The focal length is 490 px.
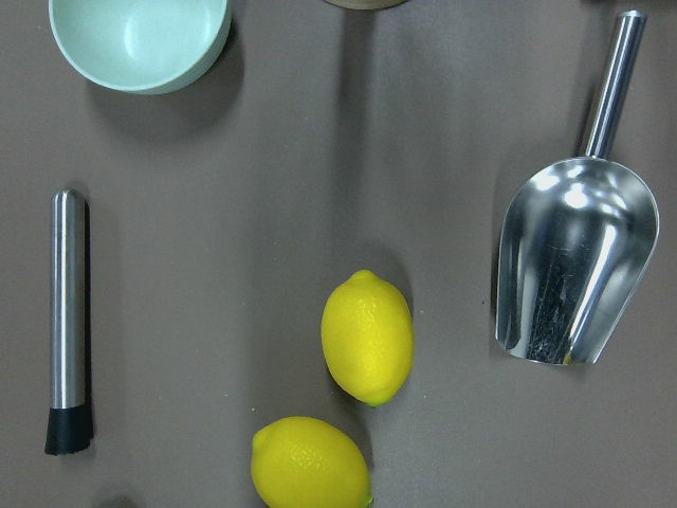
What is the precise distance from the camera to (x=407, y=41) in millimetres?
378

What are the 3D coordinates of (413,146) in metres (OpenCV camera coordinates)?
(0.056, -0.081, 0.376)

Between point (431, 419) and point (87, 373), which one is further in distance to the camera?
point (87, 373)

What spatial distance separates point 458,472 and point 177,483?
22.2 cm

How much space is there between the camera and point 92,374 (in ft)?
1.321

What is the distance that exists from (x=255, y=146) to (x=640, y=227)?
0.923ft

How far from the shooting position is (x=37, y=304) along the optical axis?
41.0 cm

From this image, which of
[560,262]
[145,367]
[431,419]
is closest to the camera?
[560,262]

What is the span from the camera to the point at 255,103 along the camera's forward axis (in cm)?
39.2

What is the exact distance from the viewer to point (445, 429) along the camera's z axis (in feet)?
1.211

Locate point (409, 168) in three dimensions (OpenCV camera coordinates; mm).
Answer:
(54, -64, 376)

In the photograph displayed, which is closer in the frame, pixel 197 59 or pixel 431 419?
pixel 197 59

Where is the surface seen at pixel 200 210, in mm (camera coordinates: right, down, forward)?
(-112, -34, 395)

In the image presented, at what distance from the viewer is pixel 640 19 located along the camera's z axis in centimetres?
30.3

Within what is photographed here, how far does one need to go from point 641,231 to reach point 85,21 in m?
0.429

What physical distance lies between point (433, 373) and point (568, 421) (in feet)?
0.339

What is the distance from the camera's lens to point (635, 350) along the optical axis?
0.354 meters

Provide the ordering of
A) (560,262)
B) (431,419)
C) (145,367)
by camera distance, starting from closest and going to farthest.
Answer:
(560,262) → (431,419) → (145,367)

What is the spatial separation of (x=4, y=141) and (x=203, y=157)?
17.9cm

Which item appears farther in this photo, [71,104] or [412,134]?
[71,104]

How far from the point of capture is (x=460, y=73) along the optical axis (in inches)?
14.67

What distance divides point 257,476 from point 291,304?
125 millimetres

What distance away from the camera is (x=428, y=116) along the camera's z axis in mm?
375
